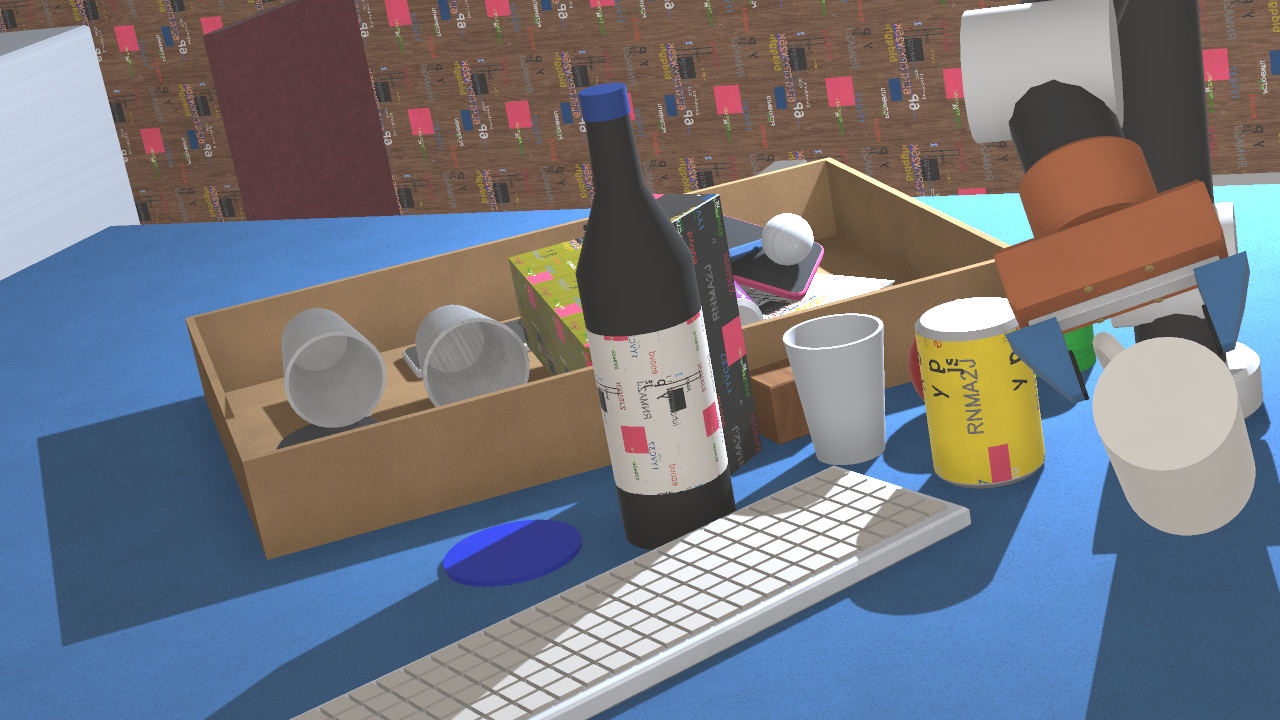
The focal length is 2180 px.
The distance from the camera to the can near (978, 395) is 1.41 metres.
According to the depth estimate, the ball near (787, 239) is 1.77 metres from the camera.
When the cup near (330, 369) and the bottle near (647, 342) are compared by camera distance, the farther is the cup.
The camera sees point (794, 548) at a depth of 1.36 metres.
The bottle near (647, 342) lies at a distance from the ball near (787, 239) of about 0.42 metres.
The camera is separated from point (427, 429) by 1.54 metres.
